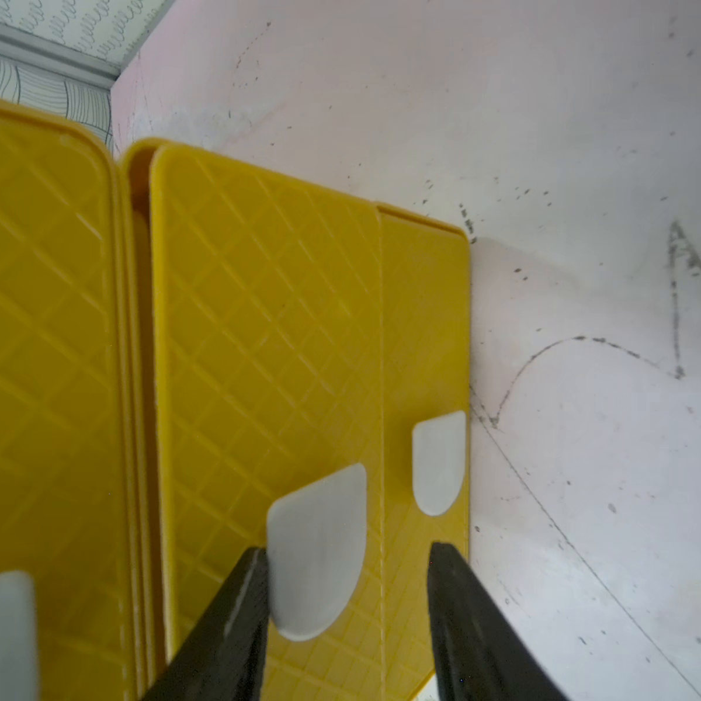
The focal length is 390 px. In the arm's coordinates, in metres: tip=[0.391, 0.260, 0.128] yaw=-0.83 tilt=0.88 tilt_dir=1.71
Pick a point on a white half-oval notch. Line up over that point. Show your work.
White half-oval notch: at (318, 546)
Spot straight below the gripper: (529, 464)
Offset right in the picture ~ -0.014 m
Offset up in the picture ~ -0.001 m
Picture right, in the arm's axes = (cos(yaw), sin(yaw)) = (cos(-0.83), sin(-0.83)) = (0.675, -0.738)
Picture up, in the arm's axes = (-sin(yaw), cos(yaw)) = (0.738, 0.675)
Move = offset right * picture right + offset up * picture up = -0.014 * (0.675, -0.738) + (-0.001) * (0.738, 0.675) = (-0.010, 0.010) m
Goal = tip + move = (0.391, 0.260) + (-0.010, 0.010) = (0.381, 0.270) m
Distance to move = sqrt((-0.010)**2 + 0.010**2) = 0.014 m
Lined up already (within 0.02 m)? 0.014 < 0.02, so yes
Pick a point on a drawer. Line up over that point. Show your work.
Drawer: at (263, 333)
Spot straight below the gripper: (529, 464)
Offset right in the picture ~ -0.019 m
Offset up in the picture ~ 0.053 m
Picture right, in the arm's axes = (cos(yaw), sin(yaw)) = (cos(-0.83), sin(-0.83)) = (0.675, -0.738)
Picture up, in the arm's axes = (-sin(yaw), cos(yaw)) = (0.738, 0.675)
Move = offset right * picture right + offset up * picture up = -0.019 * (0.675, -0.738) + 0.053 * (0.738, 0.675) = (0.026, 0.050) m
Goal = tip + move = (0.391, 0.260) + (0.026, 0.050) = (0.417, 0.310) m
Distance to move = sqrt(0.026**2 + 0.050**2) = 0.056 m
Lined up already (within 0.02 m)? 0.056 >= 0.02, so no
